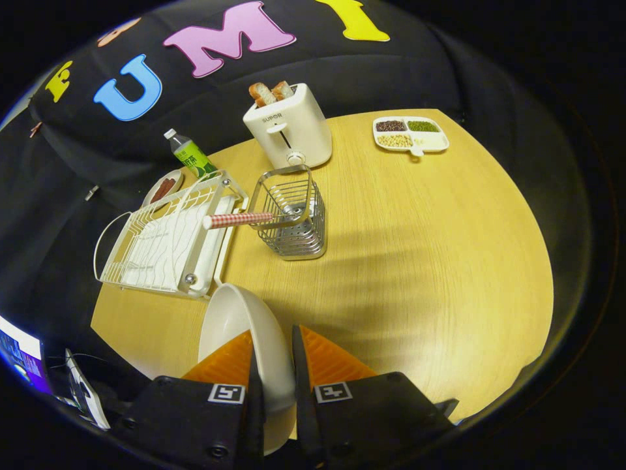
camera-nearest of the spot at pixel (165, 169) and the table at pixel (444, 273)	table at pixel (444, 273)
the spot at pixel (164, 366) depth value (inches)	8.8
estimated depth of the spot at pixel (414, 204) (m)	0.286
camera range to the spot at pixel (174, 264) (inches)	14.2
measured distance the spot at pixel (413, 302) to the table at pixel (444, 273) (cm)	5.5
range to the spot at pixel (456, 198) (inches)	10.5
